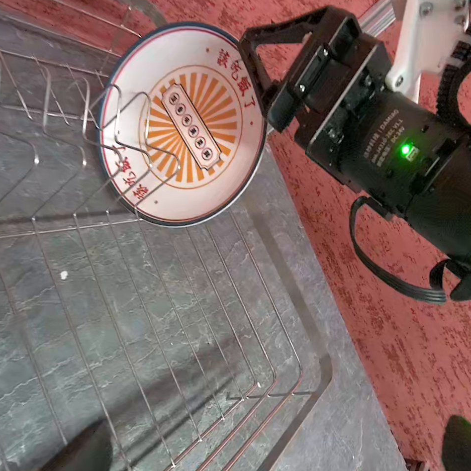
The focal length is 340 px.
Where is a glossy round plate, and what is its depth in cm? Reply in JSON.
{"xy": [179, 118], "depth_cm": 32.7}
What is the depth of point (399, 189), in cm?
17.9
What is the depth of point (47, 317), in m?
0.256
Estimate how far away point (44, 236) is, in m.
0.279
